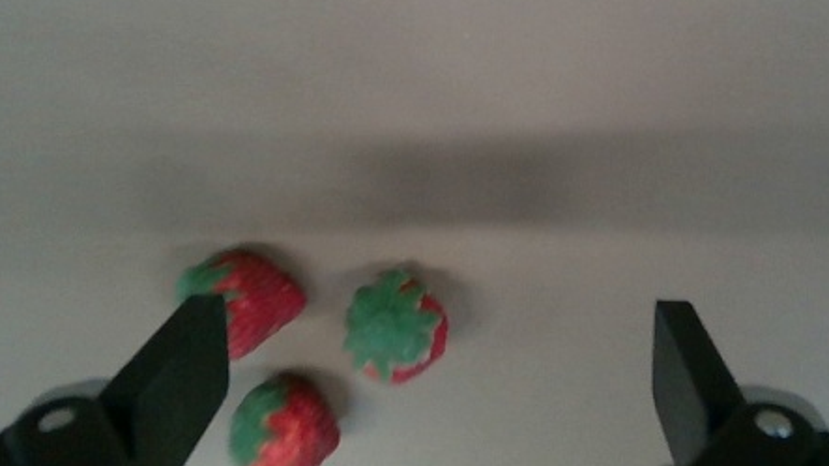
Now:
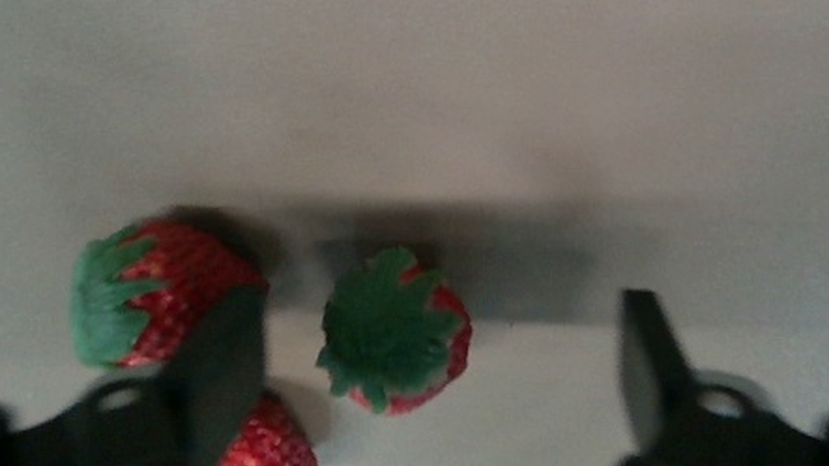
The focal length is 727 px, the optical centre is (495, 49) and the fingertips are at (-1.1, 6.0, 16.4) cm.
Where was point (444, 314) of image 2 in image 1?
[428, 314]
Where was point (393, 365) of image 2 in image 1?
[393, 351]
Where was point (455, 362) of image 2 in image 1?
[437, 344]
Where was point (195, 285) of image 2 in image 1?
[261, 302]
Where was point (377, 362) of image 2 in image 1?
[382, 349]
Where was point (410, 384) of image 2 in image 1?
[407, 362]
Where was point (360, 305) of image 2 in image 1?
[370, 310]
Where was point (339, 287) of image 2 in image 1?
[357, 297]
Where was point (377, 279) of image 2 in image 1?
[382, 292]
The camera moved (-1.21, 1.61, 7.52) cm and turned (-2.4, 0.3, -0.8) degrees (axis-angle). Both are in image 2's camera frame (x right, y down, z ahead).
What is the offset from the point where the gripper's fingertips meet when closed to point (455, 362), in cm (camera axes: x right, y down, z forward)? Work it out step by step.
Same point in image 1: (437, 344)
Lens distortion: small
Corrected for the turn = (437, 344) rotated by (2.4, -0.3, 0.8) degrees = (430, 308)
Shift in y = 308 - 362 = -54 px
Pixels from centre = 308 - 49 = 259 px
Depth = (focal length × move down - pixels from centre × move ahead) / shift = (727 × 1.61 - 259 × 7.52) / (-54) = (1170.47 - 1947.68) / (-54) = -777.21 / (-54) = 14.4 cm
Right of the camera = (x - centre x) × depth / focal length = (455 - 495) × 14.4 / 727 = -0.8 cm
Down from the camera = (y - centre y) × depth / focal length = (362 - 49) × 14.4 / 727 = 6.2 cm
From the fingertips = (right, down, depth) - fingertips = (-0.8, 6.2, 14.4) - (-1.1, 6.0, 16.4) = (0.3, 0.2, -2.0) cm
Between the fingers? yes
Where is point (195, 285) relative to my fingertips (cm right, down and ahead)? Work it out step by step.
Same point in image 1: (261, 302)
Lens distortion: small
Corrected for the turn = (261, 302) rotated by (2.4, -0.3, 0.8) degrees = (257, 265)
Shift in x = 257 - 195 = 62 px
Pixels from centre = 257 - 495 = -238 px
Depth = (focal length × move right - pixels from centre × move ahead) / shift = (727 × (-1.21) - (-238) × 7.52) / 62 = (-879.67 - (-1789.76)) / 62 = 910.09 / 62 = 14.7 cm
Right of the camera = (x - centre x) × depth / focal length = (195 - 495) × 14.7 / 727 = -6.1 cm
Down from the camera = (y - centre y) × depth / focal length = (285 - 49) × 14.7 / 727 = 4.8 cm
From the fingertips = (right, down, depth) - fingertips = (-6.1, 4.8, 14.7) - (-1.1, 6.0, 16.4) = (-5.0, -1.2, -1.7) cm
Between the fingers? no
